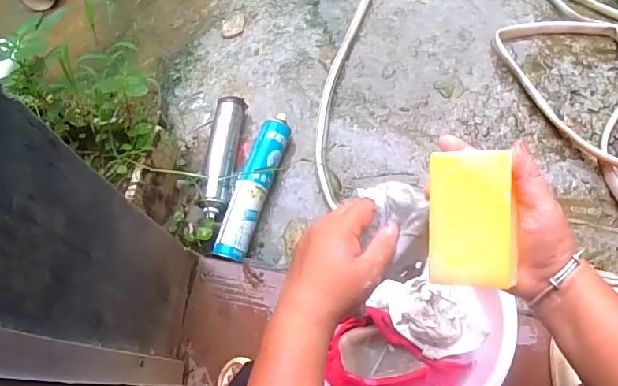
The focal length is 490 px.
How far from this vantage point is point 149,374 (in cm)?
66.3

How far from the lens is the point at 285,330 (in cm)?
35.3

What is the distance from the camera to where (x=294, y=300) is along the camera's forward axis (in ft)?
1.199

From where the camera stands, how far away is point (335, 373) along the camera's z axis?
70.6cm

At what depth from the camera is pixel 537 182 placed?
12.77 inches

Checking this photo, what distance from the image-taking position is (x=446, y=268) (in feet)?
1.176

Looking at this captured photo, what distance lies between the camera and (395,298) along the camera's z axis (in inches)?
29.42

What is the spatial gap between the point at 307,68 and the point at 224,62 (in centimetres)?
20.5

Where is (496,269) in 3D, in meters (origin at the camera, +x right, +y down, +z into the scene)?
(0.137, 0.055, 0.334)

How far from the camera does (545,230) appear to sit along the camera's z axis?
1.048 feet

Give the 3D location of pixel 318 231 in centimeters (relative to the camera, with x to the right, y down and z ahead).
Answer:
(0.8, 3.1, 39.5)

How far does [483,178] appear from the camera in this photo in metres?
0.343

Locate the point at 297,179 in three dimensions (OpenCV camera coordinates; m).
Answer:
(-0.024, -0.027, 0.989)
